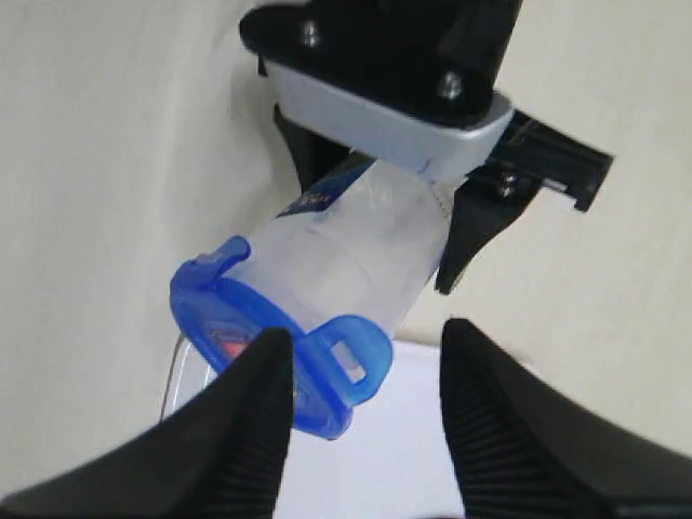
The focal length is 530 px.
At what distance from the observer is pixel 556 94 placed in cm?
38.9

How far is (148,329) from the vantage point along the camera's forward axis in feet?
1.097

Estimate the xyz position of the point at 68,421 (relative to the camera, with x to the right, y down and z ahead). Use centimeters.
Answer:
(-16.9, 11.3, 33.0)

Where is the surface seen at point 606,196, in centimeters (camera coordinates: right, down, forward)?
(20.0, -3.2, 41.2)

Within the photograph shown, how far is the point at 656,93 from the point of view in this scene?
412mm

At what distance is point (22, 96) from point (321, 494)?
1.049 ft

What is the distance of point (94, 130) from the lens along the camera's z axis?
31.1cm

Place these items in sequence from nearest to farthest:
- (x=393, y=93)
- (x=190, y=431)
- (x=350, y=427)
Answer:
(x=190, y=431) → (x=393, y=93) → (x=350, y=427)

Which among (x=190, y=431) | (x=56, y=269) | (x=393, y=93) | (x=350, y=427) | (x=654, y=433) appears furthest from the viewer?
(x=654, y=433)

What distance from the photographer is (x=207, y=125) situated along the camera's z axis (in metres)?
0.327

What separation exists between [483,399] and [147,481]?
0.174 feet

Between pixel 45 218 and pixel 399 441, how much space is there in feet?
0.918

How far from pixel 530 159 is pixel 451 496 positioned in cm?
31.7

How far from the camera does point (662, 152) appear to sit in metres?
0.421

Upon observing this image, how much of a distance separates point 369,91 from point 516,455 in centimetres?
10.5

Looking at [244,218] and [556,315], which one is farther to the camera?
[556,315]

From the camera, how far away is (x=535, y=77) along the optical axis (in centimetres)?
38.2

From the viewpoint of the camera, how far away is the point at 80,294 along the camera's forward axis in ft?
1.054

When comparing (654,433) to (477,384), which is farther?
(654,433)

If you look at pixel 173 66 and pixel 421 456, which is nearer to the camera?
pixel 173 66

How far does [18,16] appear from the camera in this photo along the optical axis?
0.962 ft

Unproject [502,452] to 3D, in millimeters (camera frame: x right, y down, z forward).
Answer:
(23, 31, 78)

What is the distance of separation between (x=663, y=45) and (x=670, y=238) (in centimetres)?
15.0
